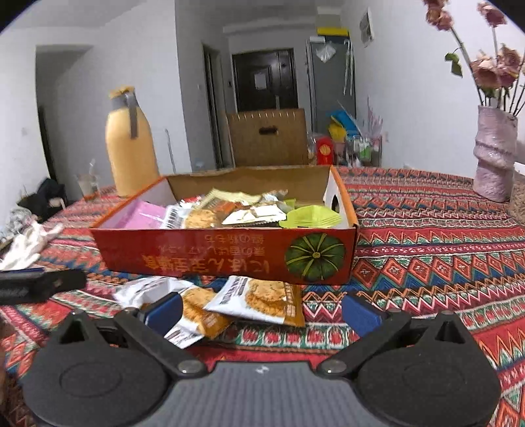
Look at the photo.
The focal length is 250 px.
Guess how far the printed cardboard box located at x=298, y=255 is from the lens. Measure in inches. 9.1
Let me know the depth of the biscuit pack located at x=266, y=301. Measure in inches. 8.2
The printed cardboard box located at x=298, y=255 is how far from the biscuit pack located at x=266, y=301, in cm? 5.4
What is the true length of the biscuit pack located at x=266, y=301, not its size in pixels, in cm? 8.1
